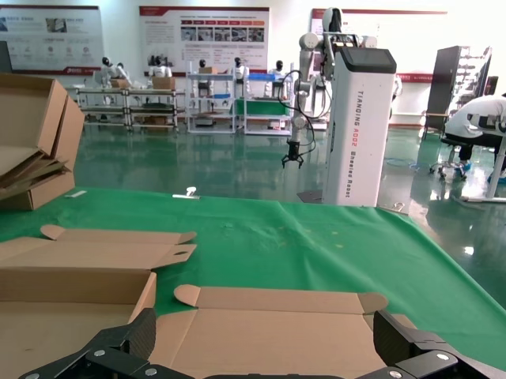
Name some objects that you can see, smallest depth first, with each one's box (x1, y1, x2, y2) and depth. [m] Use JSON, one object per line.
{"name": "brown cardboard box", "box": [149, 285, 387, 378], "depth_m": 0.389}
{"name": "brown cardboard box", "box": [0, 226, 196, 379], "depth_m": 0.433}
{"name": "green tablecloth", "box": [0, 190, 506, 370], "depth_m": 0.614}
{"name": "brown cardboard box", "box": [0, 74, 85, 210], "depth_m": 0.679}
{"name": "white wheeled robot", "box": [282, 8, 397, 206], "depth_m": 1.476}
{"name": "wall poster board", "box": [311, 9, 451, 83], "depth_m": 5.318}
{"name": "green tablecloth", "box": [236, 99, 289, 115], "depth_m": 5.451}
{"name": "brown cardboard box", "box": [152, 77, 176, 90], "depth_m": 5.764}
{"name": "brown cardboard box", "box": [110, 79, 130, 88], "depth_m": 5.785}
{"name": "wall poster board", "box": [0, 5, 104, 75], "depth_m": 5.830}
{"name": "brown cardboard box", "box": [198, 67, 218, 74], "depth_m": 5.834}
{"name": "wall poster board", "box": [139, 6, 270, 76], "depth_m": 5.868}
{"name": "metal shelf rack", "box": [185, 62, 238, 134], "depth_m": 5.879}
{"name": "brown cardboard box", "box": [153, 116, 167, 126], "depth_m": 6.068}

